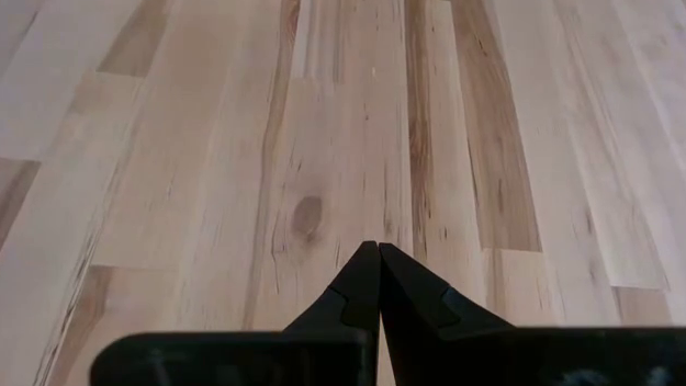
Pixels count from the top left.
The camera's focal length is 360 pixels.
> For the point at [419, 57] and the point at [12, 230], how much farther from the camera is the first?
A. 6.2 inches
B. 3.8 inches
C. 16.4 inches
D. 10.1 inches
B. 3.8 inches
> For the point at [239, 59] and the point at [114, 291], how much farther from the camera is the first?
A. 2.9 inches
B. 1.4 inches
A. 2.9 inches
> For the point at [153, 140] and the point at [45, 351], how much farther from the camera is the first?
A. 2.1 inches
B. 3.1 inches
A. 2.1 inches
> I'd like the distance from the camera to the point at [564, 128].
A. 18.5 inches
B. 10.8 inches
C. 31.7 inches
D. 6.3 inches
B. 10.8 inches
> The point at [153, 140] from the point at [45, 351], distance?
A. 12.1 inches
B. 4.8 inches
C. 7.6 inches
B. 4.8 inches
